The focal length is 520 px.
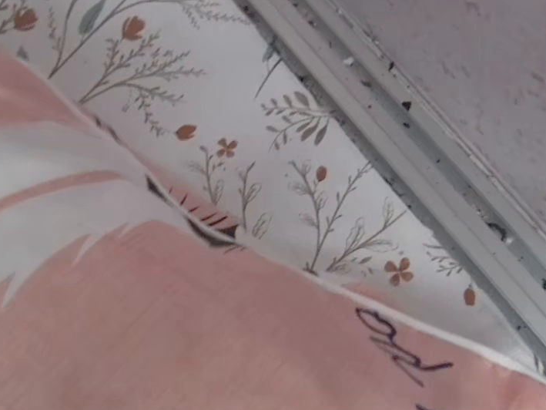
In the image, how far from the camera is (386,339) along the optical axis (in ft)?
0.65

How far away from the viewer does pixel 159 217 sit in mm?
188

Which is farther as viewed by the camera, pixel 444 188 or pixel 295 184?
pixel 444 188

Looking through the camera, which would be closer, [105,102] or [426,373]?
[426,373]

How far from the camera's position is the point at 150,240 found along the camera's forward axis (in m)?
0.18

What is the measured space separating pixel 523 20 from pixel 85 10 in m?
0.25

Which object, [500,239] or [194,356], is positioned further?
[500,239]

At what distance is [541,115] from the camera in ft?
0.94

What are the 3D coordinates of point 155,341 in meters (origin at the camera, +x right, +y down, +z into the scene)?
(-0.036, 0.039, 0.152)

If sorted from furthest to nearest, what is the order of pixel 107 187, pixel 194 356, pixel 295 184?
pixel 295 184, pixel 107 187, pixel 194 356

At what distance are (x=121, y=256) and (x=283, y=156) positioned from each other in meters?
0.15

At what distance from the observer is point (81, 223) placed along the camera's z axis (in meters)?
0.17

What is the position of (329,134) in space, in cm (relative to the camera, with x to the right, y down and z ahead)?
(3.0, -3.4, 30.3)

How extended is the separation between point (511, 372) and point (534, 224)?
15.1 cm

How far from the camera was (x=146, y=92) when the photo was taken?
12.59 inches

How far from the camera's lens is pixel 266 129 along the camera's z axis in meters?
0.31

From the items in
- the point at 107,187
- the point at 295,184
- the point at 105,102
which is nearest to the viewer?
the point at 107,187

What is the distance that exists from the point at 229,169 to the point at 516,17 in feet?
0.50

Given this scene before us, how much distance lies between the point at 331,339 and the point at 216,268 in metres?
0.05

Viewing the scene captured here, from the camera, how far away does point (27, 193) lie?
0.553 feet

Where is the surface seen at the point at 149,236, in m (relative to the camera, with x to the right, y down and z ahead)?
(-0.044, 0.011, 0.177)

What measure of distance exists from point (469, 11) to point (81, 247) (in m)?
0.23

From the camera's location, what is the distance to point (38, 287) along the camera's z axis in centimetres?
15.0
